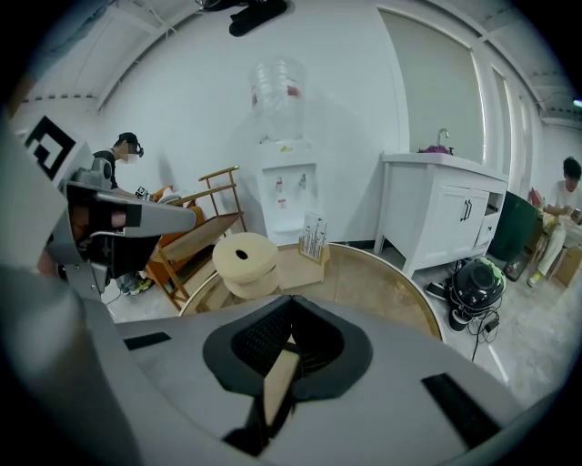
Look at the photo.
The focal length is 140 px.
[request] I'd like the distance from the camera to the small card holder at x=313, y=238.
[reply] The distance from the camera to the small card holder at x=313, y=238 is 41.3 cm.
[request] What depth would a depth sensor at the camera report for the point at x=328, y=112?
[reply] The point at x=328, y=112 is at a depth of 74.0 cm.
[request] How far is it from the small card holder at x=313, y=238 over to the point at x=360, y=119?
[reply] The straight-line distance between the small card holder at x=313, y=238 and the point at x=360, y=119 is 91.9 cm.
[request] How far off is the point at x=185, y=244 from whoever took this picture?
[reply] Along the camera's viewing axis, the point at x=185, y=244 is 61.9 cm out.
[request] Please determine how far apart the point at x=328, y=112 and the point at x=175, y=153 are.
[reply] Going straight from the point at x=328, y=112 to the point at x=175, y=153 covers 137.4 cm.
[request] Tell me the distance from the viewpoint to the point at x=360, y=119.
[reply] The scene depth at the point at x=360, y=119 is 73.1 cm.
[request] How far from the camera would you say the point at x=175, y=153 is?
[reply] Relative to the camera, the point at x=175, y=153 sits at a depth of 96.4 cm.
